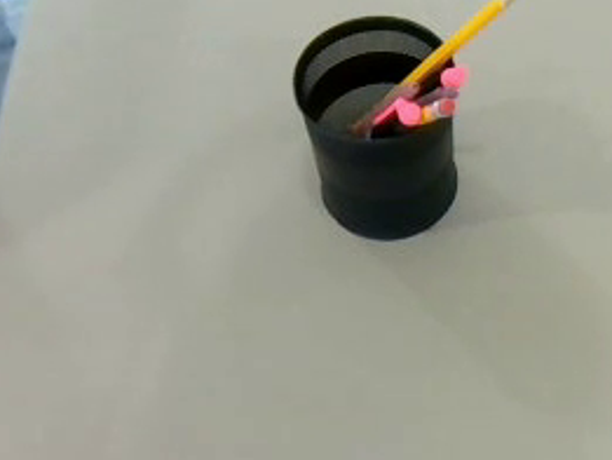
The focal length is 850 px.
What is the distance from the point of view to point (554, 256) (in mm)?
474

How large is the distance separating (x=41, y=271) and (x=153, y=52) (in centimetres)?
18.0

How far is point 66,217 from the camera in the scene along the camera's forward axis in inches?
21.45

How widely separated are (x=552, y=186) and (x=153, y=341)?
0.832ft

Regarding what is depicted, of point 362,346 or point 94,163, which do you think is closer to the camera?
point 362,346

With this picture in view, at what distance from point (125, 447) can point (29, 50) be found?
12.99 inches

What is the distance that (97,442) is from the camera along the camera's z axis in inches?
18.34

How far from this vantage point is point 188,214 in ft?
1.73

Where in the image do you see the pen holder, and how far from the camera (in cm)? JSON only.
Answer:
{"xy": [381, 144], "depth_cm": 41.5}

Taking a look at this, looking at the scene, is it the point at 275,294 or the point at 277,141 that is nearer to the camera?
the point at 275,294

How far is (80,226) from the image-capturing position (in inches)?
21.25

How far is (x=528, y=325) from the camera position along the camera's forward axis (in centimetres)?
45.6

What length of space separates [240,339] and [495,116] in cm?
21.2

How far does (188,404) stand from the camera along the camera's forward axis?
0.47 meters

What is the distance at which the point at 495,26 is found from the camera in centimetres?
56.1

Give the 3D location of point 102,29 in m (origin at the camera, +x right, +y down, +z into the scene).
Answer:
(-0.153, -0.154, 0.623)

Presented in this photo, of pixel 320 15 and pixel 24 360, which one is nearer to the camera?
pixel 24 360

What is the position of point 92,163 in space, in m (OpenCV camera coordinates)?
(-0.143, -0.047, 0.562)

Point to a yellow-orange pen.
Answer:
(470, 31)
